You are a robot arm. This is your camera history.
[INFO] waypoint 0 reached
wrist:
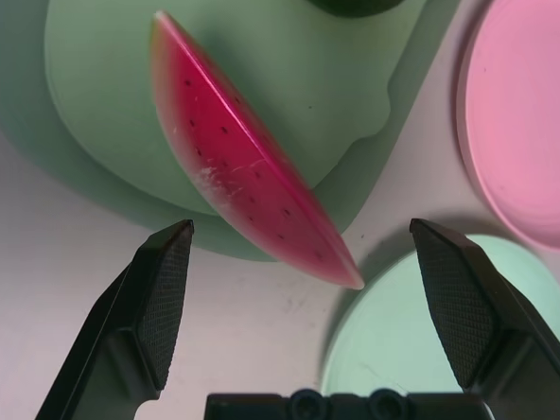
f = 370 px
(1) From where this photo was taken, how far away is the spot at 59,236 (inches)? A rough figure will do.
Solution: 7 in
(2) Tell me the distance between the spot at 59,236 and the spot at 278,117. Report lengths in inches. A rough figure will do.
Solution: 5 in
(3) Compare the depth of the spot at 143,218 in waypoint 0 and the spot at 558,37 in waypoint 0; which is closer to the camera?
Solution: the spot at 143,218 in waypoint 0
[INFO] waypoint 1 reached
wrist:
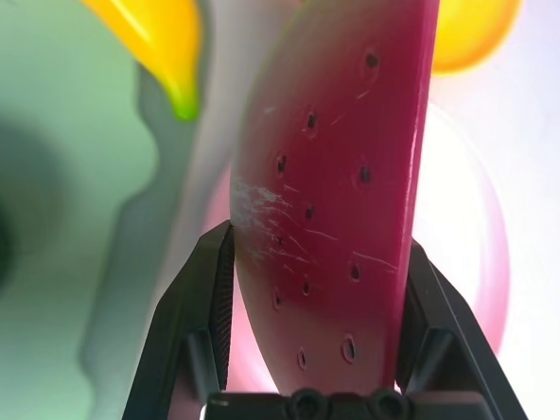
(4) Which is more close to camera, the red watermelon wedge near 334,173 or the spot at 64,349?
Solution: the red watermelon wedge near 334,173
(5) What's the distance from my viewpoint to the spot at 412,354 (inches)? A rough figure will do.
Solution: 3 in
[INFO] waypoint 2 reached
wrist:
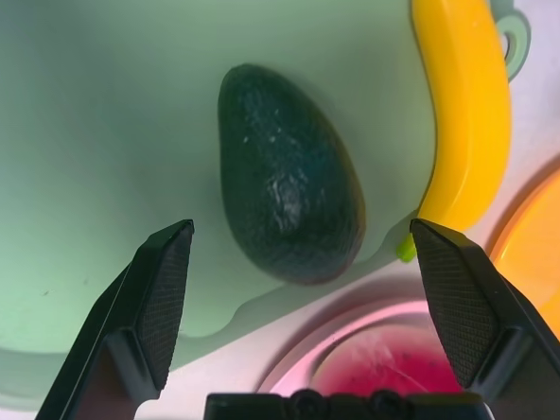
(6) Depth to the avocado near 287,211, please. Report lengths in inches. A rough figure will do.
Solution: 6 in
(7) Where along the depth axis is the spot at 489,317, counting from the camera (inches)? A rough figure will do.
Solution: 3 in
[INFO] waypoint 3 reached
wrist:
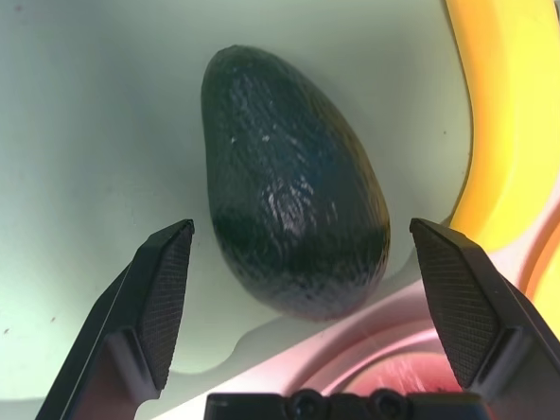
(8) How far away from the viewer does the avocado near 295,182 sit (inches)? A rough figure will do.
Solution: 4 in
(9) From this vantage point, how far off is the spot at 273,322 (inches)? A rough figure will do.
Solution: 7 in
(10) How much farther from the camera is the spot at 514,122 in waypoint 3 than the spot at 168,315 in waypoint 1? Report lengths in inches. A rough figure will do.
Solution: 3 in
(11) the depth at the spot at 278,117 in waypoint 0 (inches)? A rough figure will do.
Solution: 8 in
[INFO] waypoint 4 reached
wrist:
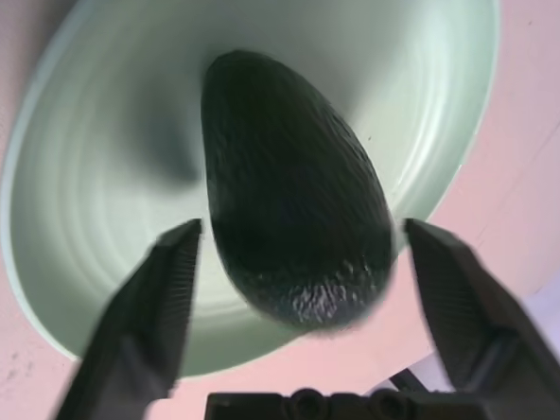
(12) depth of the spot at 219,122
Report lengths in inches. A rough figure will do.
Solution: 4 in
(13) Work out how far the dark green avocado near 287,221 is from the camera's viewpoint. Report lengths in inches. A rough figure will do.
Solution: 4 in
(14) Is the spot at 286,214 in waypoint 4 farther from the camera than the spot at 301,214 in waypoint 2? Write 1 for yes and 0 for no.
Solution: 0
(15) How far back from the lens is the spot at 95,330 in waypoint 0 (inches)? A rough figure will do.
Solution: 3 in
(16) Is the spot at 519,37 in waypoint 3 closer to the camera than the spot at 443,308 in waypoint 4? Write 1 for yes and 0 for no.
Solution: 0
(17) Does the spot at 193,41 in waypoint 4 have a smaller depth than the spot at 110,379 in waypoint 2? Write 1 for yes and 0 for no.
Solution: 0
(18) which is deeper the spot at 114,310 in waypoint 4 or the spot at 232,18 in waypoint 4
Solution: the spot at 232,18 in waypoint 4
